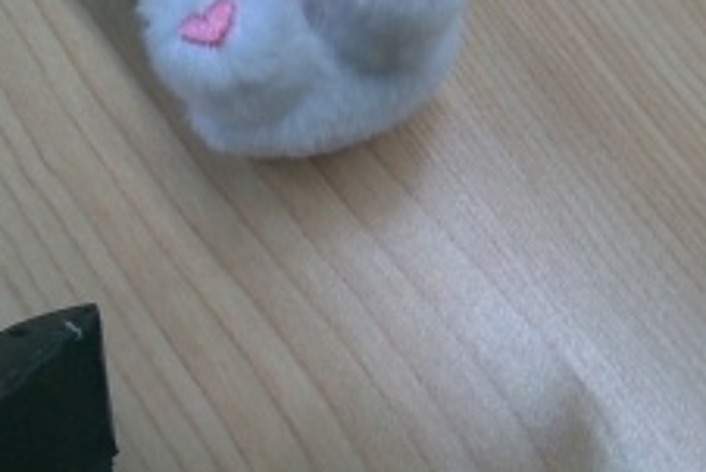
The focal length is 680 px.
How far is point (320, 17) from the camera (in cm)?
10.2
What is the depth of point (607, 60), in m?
0.149
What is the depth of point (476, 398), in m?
0.132
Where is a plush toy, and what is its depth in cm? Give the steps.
Pixel: (304, 4)
Opposite edges: (145, 35), (457, 35)
Span in the image = 457 - 145 = 312 px
Actual span ~ 4.8 cm
Distance from the camera = focal length * actual span / span in the image = 680 * 4.8 / 312 = 10.5 cm
